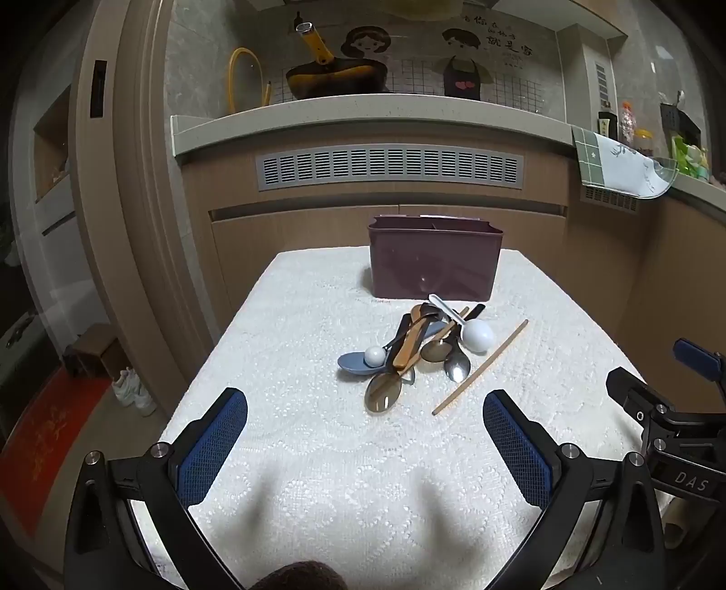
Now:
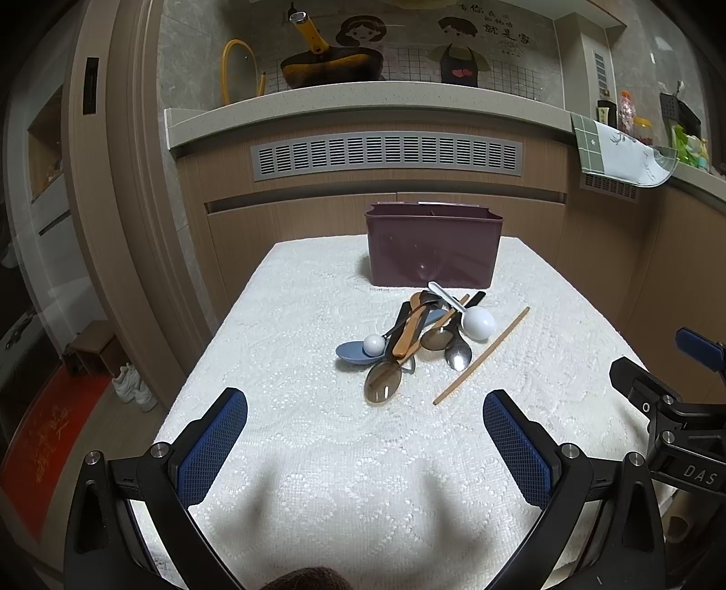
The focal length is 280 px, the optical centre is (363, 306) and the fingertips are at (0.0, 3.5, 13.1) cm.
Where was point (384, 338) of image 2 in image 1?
[385, 349]
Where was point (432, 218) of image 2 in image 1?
[433, 232]
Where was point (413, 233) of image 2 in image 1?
[415, 245]
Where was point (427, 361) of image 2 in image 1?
[426, 372]
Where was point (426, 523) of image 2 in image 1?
[424, 529]
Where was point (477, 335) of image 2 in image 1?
[476, 347]
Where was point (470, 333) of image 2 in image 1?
[469, 346]
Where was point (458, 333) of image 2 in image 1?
[457, 345]
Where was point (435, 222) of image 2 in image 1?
[436, 235]
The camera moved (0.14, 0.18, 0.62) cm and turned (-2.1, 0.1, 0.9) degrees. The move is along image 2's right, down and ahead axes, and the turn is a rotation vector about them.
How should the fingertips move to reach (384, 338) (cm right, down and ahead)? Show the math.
In image 1: (385, 349)
Lens distortion: small
Corrected for the turn = (385, 349) rotated by (2.1, -0.1, -0.9) degrees = (385, 338)
Disparity in x = 385 - 384 = 1 px, too small to triangulate
Depth ≈ 28.2 cm
Right of the camera = (x - centre x) × depth / focal length = (384 - 363) × 28.2 / 280 = 2.1 cm
Down from the camera = (y - centre y) × depth / focal length = (338 - 306) × 28.2 / 280 = 3.2 cm
Offset = (right, down, depth) - fingertips = (2.1, 3.2, 28.2) - (0.0, 3.5, 13.1) = (2.1, -0.3, 15.1) cm
Is that point where the fingertips would close? no
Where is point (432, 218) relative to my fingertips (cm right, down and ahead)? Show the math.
In image 1: (433, 232)
Lens distortion: small
Corrected for the turn = (433, 232) rotated by (2.1, -0.1, -0.9) degrees = (432, 220)
Disparity in y = 220 - 218 = 2 px, too small to triangulate
Depth ≈ 33.0 cm
Right of the camera ≈ 8.5 cm
Down from the camera ≈ -10.9 cm
Offset = (right, down, depth) - fingertips = (8.5, -10.9, 33.0) - (0.0, 3.5, 13.1) = (8.5, -14.4, 19.9) cm
Is that point where the fingertips would close? no
